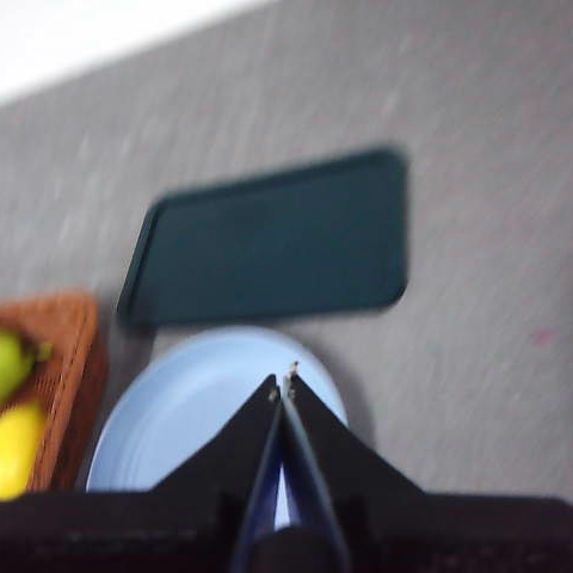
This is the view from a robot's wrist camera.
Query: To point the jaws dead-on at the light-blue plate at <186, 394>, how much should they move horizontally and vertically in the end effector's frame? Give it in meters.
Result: You'd move 0.075 meters left and 0.158 meters down.
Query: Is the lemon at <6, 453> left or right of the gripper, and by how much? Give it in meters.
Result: My estimate is 0.208 meters left.
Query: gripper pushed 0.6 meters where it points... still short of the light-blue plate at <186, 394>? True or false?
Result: False.
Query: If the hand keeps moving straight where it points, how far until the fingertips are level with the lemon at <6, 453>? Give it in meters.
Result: That'd be 0.229 meters.
